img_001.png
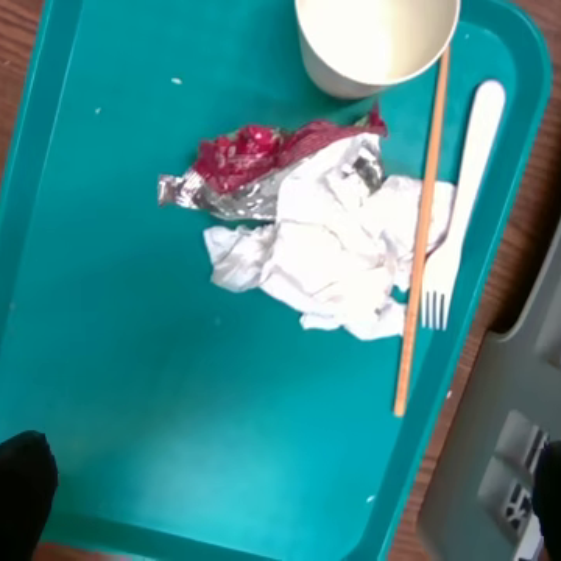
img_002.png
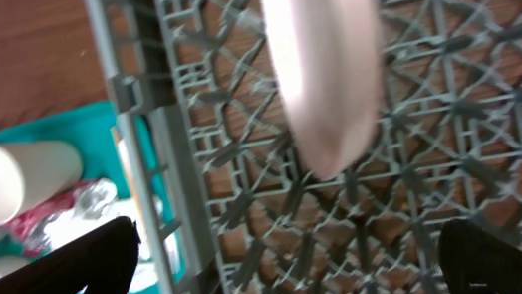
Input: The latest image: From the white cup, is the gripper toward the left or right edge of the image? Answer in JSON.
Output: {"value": "right"}
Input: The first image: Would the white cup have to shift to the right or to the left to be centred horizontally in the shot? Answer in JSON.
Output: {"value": "left"}
